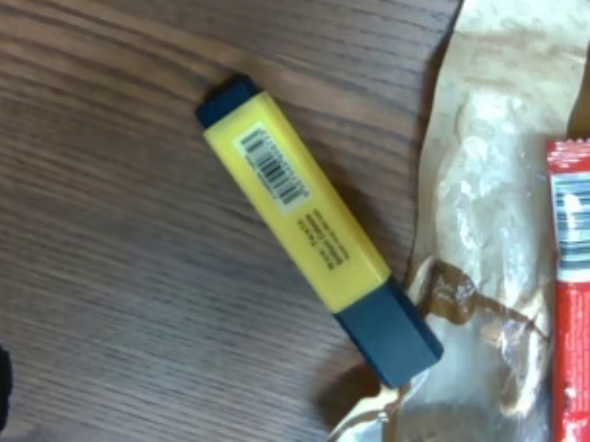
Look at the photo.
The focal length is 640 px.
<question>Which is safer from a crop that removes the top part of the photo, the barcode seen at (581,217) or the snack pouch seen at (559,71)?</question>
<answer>The barcode.</answer>
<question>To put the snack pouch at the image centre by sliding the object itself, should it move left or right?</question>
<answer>Left.</answer>
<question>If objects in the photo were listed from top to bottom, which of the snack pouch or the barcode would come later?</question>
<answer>The barcode.</answer>
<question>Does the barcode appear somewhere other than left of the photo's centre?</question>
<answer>Yes.</answer>
